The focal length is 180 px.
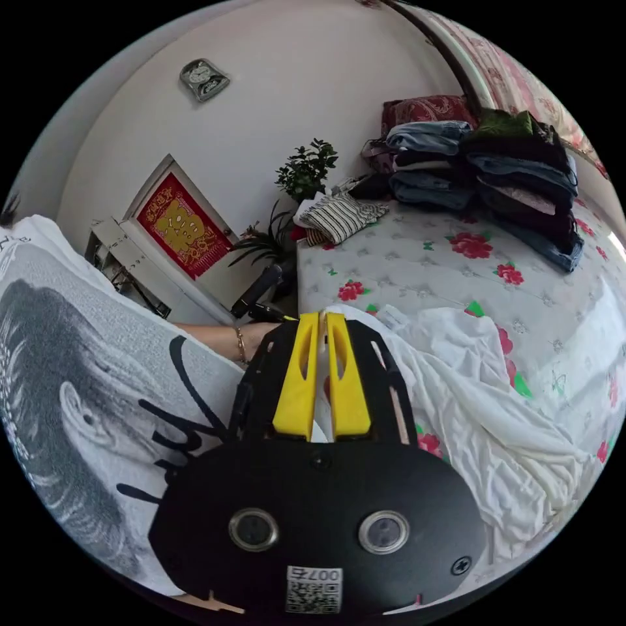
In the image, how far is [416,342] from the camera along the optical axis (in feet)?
0.94

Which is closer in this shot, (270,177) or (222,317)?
(270,177)

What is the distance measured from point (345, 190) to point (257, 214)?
0.58m

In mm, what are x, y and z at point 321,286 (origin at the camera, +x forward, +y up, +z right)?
(515, 92, 21)

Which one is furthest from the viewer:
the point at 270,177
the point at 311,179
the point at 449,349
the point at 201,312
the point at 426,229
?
the point at 201,312

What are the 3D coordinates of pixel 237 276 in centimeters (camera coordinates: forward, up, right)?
(136.1, 34.0, -61.2)

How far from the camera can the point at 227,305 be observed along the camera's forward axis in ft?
4.76

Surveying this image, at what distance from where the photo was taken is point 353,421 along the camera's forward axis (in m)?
0.06

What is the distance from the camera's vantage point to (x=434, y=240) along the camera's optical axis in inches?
16.80

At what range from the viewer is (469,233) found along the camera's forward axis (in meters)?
0.38

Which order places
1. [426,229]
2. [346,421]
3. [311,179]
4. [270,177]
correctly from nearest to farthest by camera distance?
1. [346,421]
2. [426,229]
3. [311,179]
4. [270,177]

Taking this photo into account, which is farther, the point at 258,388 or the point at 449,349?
the point at 449,349

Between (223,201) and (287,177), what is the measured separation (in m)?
0.48

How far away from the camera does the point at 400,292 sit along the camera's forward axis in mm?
381

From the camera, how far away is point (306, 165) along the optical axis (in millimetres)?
715

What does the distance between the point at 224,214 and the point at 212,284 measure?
0.57 m

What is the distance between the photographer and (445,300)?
31.2 cm

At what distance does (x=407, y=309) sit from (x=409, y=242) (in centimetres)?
25.0

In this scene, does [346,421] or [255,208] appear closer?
[346,421]

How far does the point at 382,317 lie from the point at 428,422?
219 millimetres

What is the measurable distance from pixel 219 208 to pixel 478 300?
132.1 cm

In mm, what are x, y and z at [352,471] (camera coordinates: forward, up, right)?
(41, -43, 11)

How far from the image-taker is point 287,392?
0.07 m
